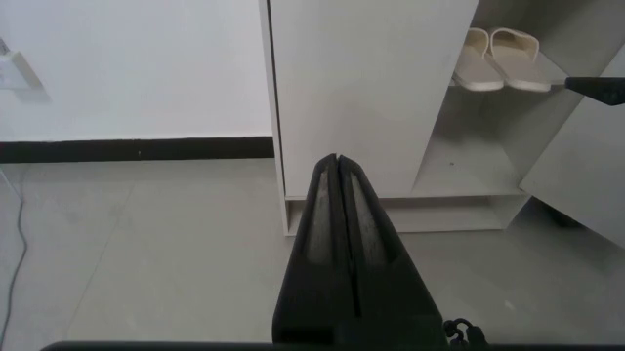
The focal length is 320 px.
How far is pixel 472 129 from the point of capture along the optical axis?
0.692m

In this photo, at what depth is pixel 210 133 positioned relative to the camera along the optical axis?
768 mm

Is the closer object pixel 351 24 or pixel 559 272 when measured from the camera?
pixel 351 24

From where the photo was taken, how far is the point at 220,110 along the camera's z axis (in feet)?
2.384

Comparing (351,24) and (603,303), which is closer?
(351,24)

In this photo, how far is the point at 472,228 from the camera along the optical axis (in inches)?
27.58

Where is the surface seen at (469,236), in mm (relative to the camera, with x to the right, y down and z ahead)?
(354, 125, 694)

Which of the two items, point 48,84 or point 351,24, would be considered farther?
point 48,84

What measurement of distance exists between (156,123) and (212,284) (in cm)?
40.0

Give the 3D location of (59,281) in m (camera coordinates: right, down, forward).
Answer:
(-0.494, 0.200, 0.621)

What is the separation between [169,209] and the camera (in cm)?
72.4

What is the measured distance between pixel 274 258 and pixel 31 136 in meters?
0.662

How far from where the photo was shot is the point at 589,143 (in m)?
0.476

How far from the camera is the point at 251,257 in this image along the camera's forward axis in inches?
25.76

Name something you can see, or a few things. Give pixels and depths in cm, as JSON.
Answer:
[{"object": "closed door", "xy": [362, 88], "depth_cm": 42.2}]

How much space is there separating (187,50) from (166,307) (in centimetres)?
50.2

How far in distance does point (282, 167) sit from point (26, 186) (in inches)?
26.85

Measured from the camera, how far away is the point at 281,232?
27.17 inches
